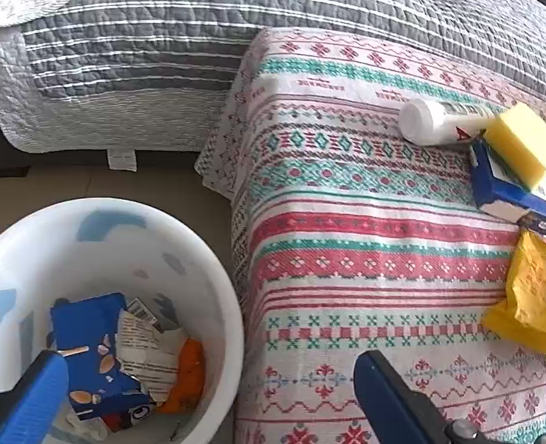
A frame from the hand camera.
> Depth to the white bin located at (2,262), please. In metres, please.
0.192 metres.
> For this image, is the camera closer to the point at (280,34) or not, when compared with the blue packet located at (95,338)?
No.
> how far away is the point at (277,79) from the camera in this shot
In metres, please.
0.290 metres.
